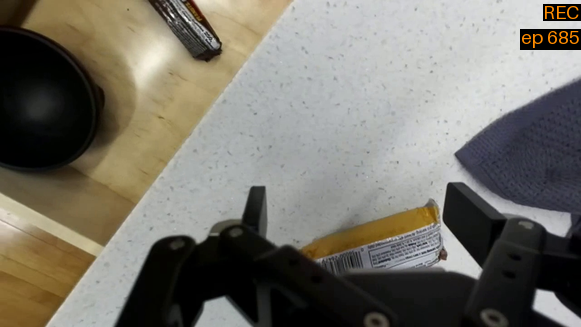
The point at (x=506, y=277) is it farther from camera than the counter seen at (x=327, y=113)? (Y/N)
N
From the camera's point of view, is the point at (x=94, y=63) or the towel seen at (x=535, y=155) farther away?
the point at (x=94, y=63)
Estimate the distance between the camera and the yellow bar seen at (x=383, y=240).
239 millimetres
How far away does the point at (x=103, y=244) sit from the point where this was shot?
304 millimetres
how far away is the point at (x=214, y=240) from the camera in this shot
117 millimetres
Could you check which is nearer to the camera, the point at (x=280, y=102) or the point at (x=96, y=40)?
the point at (x=280, y=102)
